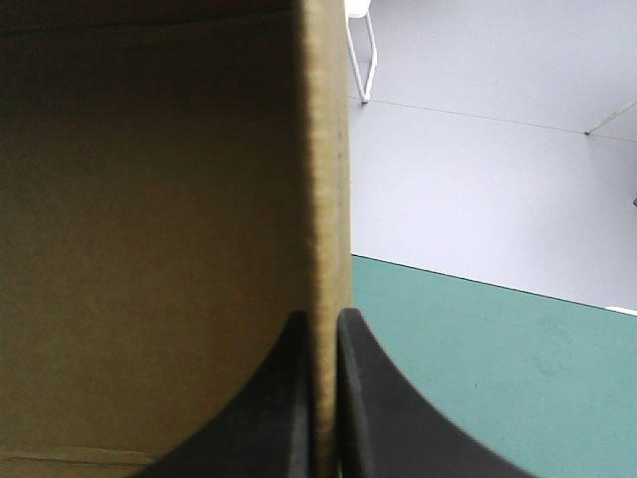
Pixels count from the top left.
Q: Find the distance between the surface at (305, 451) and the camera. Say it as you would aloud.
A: seven centimetres
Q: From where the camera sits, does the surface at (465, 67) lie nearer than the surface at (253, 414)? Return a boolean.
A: false
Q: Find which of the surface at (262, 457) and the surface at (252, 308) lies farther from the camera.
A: the surface at (252, 308)
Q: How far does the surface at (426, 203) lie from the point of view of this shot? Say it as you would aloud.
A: one hundred eighty-four centimetres
